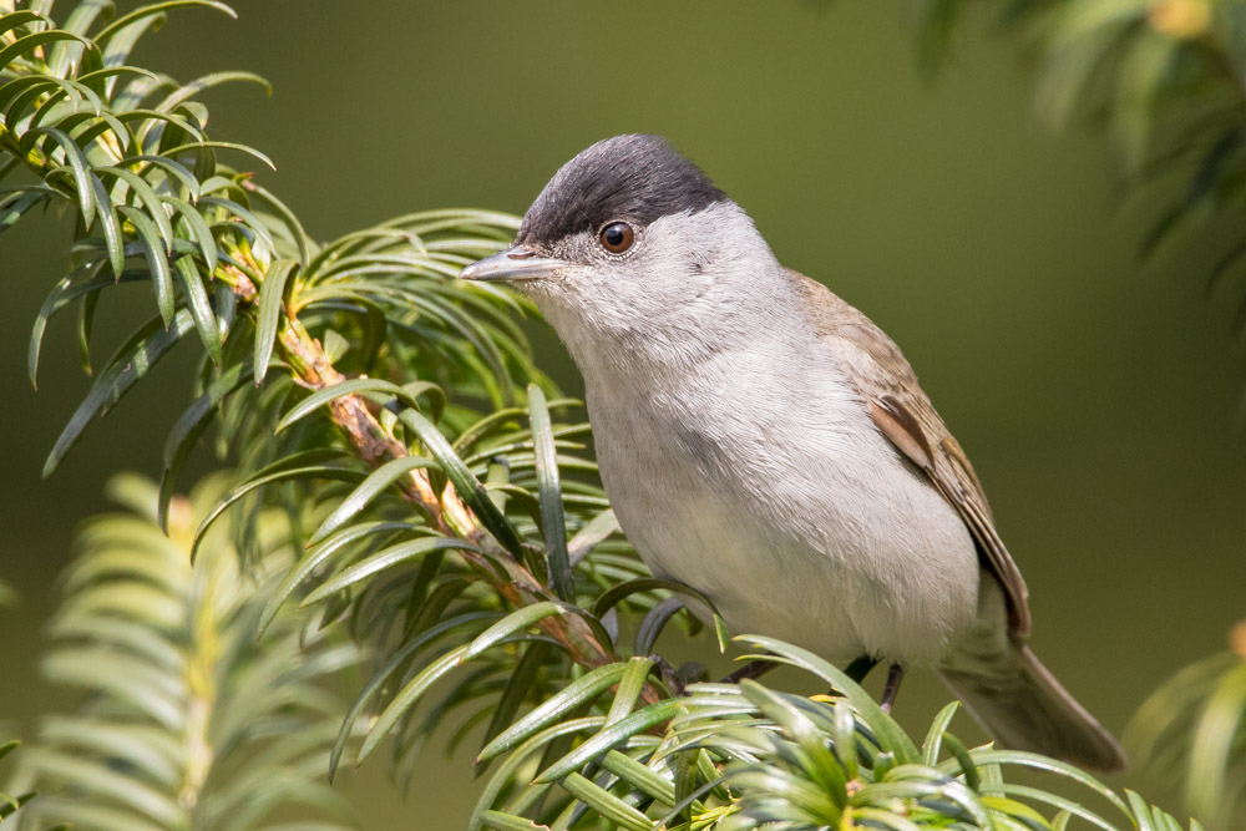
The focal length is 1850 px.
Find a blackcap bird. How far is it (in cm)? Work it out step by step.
Pixel: (776, 444)
Edge pixels: (547, 185), (1095, 768)
Apparent size = √((1095 - 547)² + (768 - 185)²) = 800 px
Physical size ≈ 9.7 cm
Depth = focal length × physical size / apparent size = 1850 × 9.7 / 800 = 22.4 cm
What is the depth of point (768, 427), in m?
0.214
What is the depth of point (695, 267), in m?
0.232
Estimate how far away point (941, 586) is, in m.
0.229
